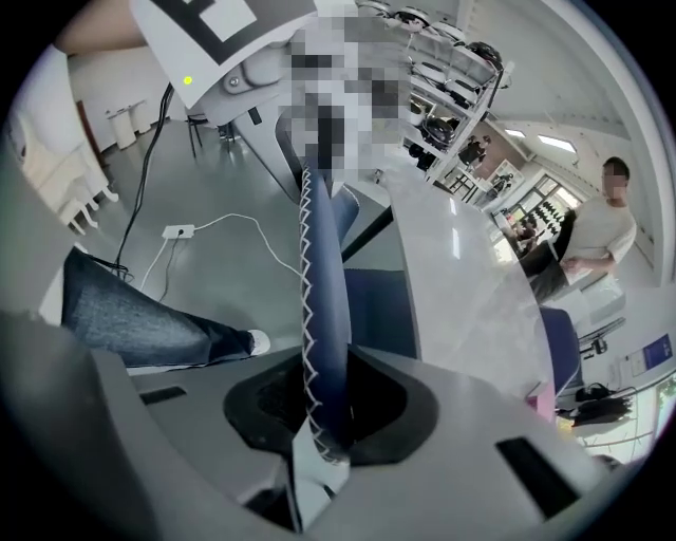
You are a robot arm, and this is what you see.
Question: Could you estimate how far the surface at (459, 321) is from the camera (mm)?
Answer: 201 mm

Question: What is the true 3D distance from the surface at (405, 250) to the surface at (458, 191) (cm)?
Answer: 511.3 cm

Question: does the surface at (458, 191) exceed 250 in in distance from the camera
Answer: no

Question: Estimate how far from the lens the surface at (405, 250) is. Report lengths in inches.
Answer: 9.5 in

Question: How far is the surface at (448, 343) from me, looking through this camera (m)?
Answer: 0.178 m

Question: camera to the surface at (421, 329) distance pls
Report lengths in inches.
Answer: 7.1 in

